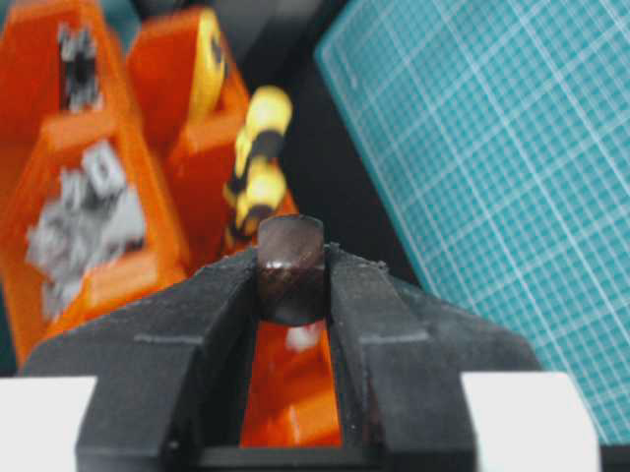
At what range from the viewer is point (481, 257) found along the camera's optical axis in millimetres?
494

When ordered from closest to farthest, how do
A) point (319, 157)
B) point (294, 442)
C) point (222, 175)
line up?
1. point (294, 442)
2. point (222, 175)
3. point (319, 157)

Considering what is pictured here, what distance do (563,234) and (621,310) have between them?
0.06m

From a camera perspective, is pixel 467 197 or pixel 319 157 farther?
pixel 319 157

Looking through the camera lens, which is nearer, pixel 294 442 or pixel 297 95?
pixel 294 442

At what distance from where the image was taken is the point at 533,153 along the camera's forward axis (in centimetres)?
45.3

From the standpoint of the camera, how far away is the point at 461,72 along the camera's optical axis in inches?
19.56

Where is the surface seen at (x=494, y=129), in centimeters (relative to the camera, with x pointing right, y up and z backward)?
(14.6, 7.9, -47.7)

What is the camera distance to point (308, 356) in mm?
469

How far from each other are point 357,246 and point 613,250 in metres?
0.25

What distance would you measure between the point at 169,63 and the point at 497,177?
0.882 feet

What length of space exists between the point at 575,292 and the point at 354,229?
0.23 m

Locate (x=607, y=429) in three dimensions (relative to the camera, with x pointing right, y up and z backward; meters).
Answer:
(0.206, -0.134, -0.422)

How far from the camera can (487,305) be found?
0.49 meters

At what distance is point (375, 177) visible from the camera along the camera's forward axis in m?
0.58

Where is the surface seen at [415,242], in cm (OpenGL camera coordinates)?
(9.8, -0.9, -54.6)

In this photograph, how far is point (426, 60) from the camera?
1.714 feet

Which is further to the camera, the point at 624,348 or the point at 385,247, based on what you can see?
the point at 385,247

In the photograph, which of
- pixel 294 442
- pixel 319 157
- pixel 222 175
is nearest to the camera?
pixel 294 442

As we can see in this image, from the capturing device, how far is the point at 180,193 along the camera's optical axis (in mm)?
475

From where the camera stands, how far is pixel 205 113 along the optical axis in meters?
0.49

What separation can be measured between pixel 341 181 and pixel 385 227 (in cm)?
7.3

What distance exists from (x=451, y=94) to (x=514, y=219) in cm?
11.5
